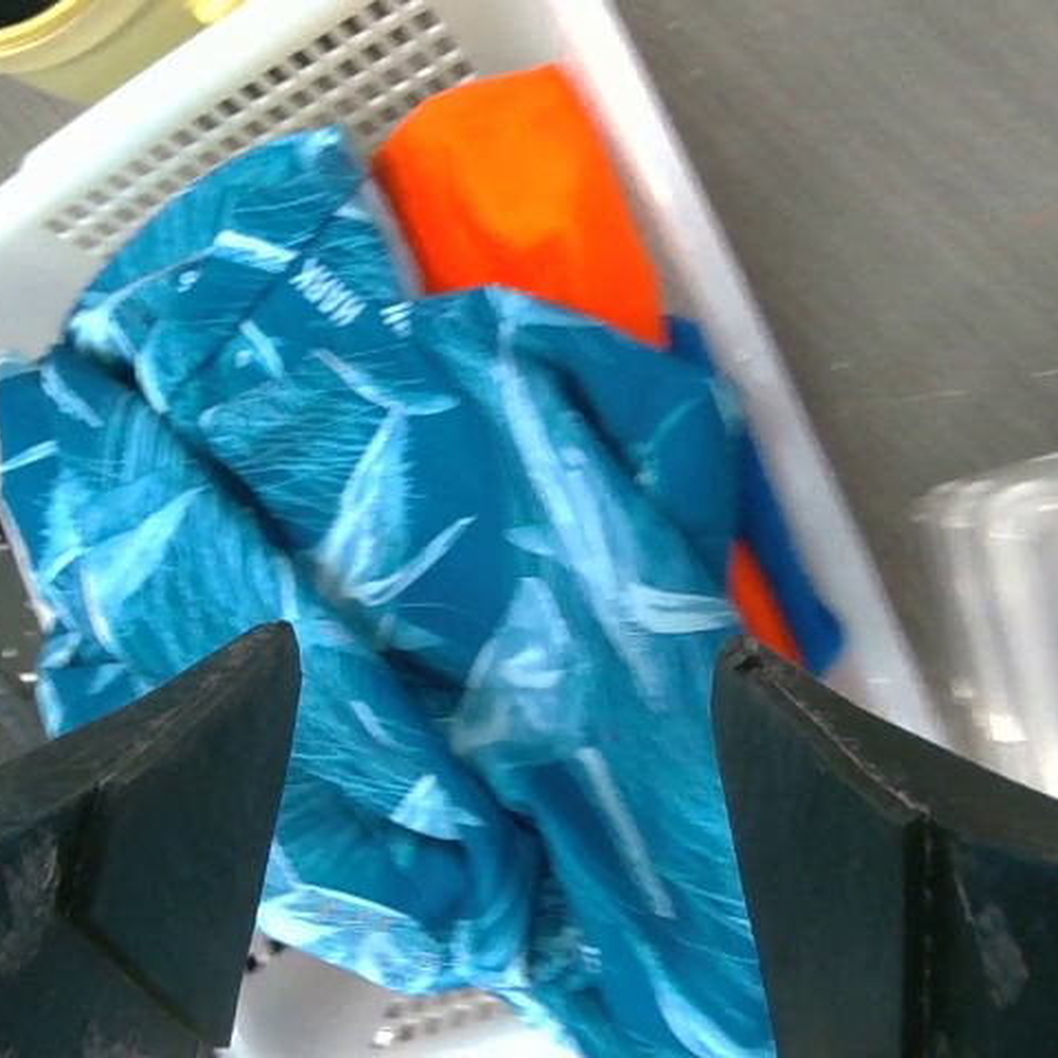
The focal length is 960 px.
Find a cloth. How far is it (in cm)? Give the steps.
Pixel: (417, 474)
Endpoints: (350, 157), (397, 987)
Size in pixels = sqrt((397 - 350)^2 + (987 - 157)^2) = 831 px
Physical size ≈ 23.7 cm
Distance = focal length * physical size / size in pixels = 960 * 23.7 / 831 = 27.4 cm
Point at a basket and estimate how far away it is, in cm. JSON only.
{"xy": [307, 65], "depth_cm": 32.2}
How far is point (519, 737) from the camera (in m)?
0.262
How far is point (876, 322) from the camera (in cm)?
35.3
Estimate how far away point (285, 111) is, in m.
0.338
